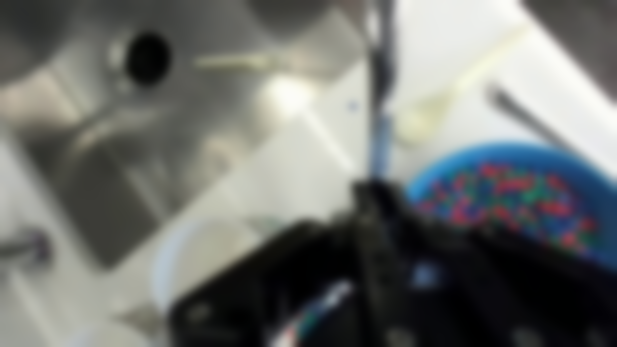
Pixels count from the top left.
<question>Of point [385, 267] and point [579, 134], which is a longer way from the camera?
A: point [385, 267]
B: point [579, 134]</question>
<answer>B: point [579, 134]</answer>
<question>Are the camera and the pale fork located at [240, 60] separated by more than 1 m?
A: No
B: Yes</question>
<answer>A: No</answer>
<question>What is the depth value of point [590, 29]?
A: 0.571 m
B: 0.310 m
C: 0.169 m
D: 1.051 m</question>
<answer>D: 1.051 m</answer>
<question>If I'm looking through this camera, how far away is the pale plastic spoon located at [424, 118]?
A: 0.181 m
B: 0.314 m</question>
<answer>B: 0.314 m</answer>
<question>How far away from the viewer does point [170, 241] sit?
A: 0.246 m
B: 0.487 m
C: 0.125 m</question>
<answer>A: 0.246 m</answer>
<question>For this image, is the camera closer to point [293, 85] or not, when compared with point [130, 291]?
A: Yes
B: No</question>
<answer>B: No</answer>
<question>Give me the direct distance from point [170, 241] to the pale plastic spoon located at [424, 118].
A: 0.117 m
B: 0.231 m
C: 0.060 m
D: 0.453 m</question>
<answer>B: 0.231 m</answer>
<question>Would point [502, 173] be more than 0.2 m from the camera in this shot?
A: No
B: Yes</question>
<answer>B: Yes</answer>
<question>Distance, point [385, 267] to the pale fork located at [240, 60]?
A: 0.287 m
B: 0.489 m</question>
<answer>B: 0.489 m</answer>
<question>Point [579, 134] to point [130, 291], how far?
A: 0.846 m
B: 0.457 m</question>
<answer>B: 0.457 m</answer>
